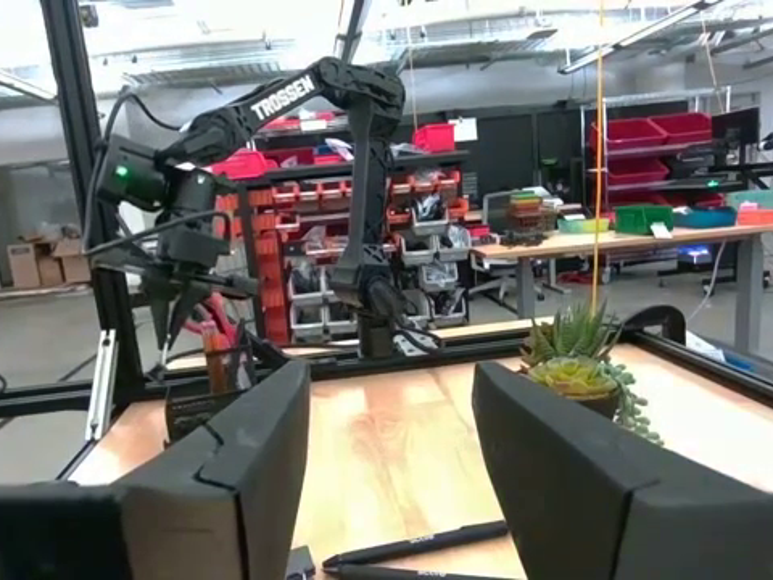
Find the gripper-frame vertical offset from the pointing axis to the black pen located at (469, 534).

down by 240 mm

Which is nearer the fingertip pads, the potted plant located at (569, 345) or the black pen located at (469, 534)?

black pen

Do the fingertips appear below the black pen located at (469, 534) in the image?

no

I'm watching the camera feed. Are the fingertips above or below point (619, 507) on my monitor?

above

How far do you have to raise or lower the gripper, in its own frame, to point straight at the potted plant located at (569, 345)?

down by 169 mm

